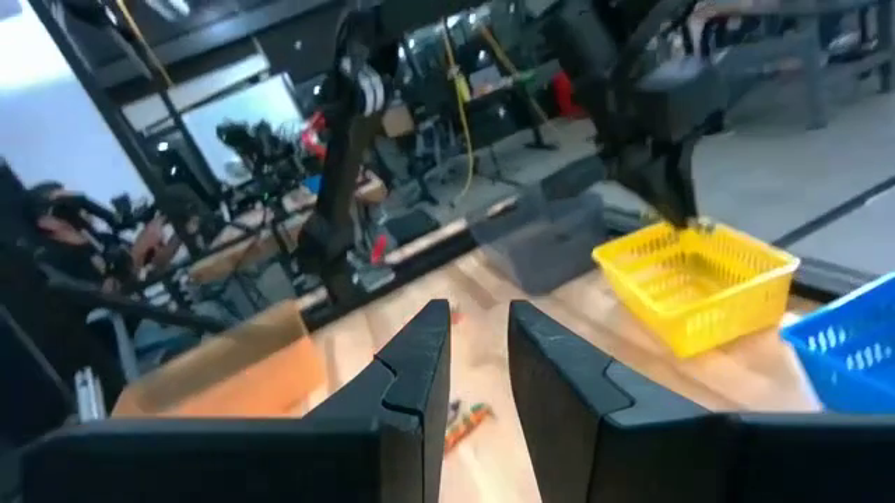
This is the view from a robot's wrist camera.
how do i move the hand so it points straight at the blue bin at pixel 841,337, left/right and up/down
Right: 244 millimetres, down: 99 millimetres.
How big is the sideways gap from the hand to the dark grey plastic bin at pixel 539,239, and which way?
Right: 93 millimetres.
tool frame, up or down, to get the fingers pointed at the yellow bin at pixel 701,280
Down.
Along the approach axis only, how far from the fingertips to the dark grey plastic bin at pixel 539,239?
~403 millimetres.
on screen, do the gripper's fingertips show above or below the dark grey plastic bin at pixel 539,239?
Below.
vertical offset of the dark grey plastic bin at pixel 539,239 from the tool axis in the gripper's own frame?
Down: 117 millimetres.
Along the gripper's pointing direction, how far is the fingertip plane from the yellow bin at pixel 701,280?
~325 millimetres.
